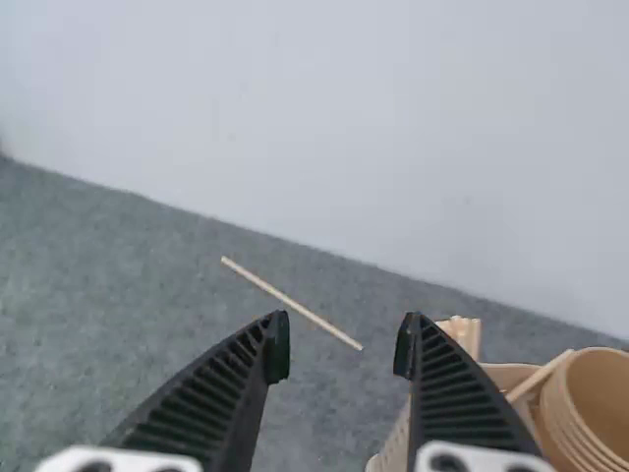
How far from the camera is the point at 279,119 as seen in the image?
1.574 feet

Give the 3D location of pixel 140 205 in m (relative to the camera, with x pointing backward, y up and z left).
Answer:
(-0.548, 0.039, 0.226)

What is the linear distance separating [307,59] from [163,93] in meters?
0.175

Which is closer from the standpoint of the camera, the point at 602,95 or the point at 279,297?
the point at 602,95

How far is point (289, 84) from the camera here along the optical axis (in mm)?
450

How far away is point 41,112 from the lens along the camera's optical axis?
555 millimetres

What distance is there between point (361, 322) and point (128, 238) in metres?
0.278

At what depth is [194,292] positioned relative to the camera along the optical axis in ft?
1.528

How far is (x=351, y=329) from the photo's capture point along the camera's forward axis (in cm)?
46.5

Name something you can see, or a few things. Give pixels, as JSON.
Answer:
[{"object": "cups", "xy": [590, 414]}]

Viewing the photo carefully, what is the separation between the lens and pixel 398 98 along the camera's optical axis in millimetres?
432

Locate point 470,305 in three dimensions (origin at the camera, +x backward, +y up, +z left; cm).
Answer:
(-51.7, -8.0, -17.1)

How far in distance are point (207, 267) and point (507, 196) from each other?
33.3 cm

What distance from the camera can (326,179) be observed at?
1.688 ft

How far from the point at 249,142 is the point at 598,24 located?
347 millimetres

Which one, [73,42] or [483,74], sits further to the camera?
[73,42]

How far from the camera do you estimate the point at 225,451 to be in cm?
7.5

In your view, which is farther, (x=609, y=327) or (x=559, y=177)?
(x=609, y=327)
